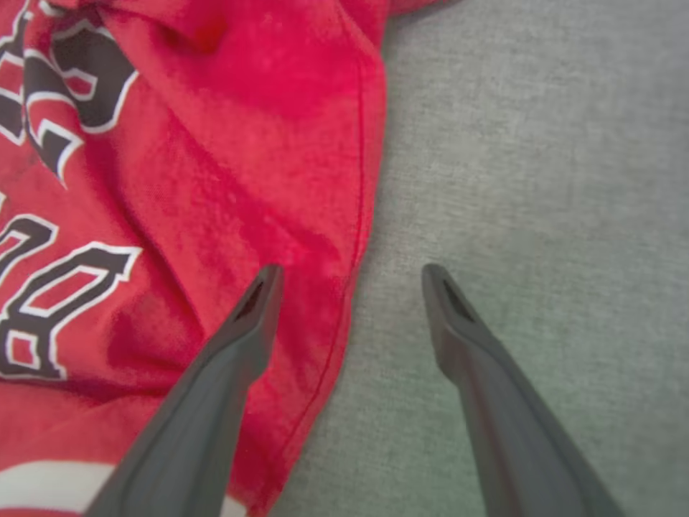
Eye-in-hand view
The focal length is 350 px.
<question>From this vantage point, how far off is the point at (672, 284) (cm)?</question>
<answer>10.4</answer>
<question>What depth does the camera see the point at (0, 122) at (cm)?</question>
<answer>13.0</answer>
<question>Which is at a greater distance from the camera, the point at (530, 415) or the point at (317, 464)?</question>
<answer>point at (317, 464)</answer>
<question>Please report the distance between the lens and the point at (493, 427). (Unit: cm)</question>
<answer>6.4</answer>
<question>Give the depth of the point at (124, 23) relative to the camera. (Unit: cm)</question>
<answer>11.2</answer>
